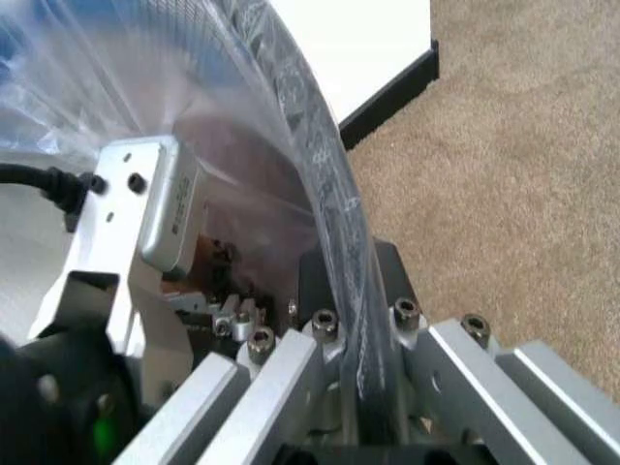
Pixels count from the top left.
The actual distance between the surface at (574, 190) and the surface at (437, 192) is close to 166 mm.
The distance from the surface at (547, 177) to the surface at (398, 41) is 261 mm.
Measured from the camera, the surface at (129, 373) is 106 mm away.
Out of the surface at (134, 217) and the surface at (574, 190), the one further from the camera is the surface at (574, 190).
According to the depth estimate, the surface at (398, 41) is 496 mm from the camera.
